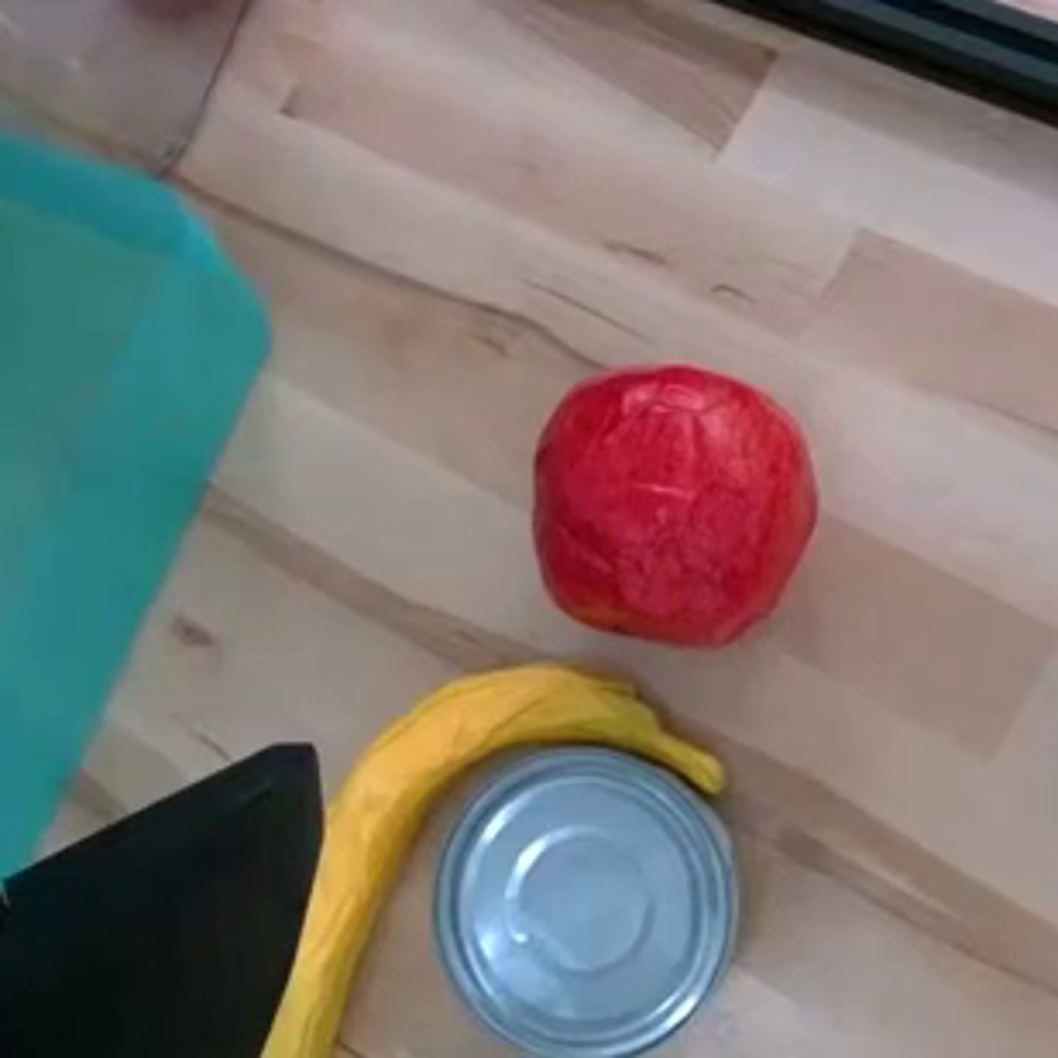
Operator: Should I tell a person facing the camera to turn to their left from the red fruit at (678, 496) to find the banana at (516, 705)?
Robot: no
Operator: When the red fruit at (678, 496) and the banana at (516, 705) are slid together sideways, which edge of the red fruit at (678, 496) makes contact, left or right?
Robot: left
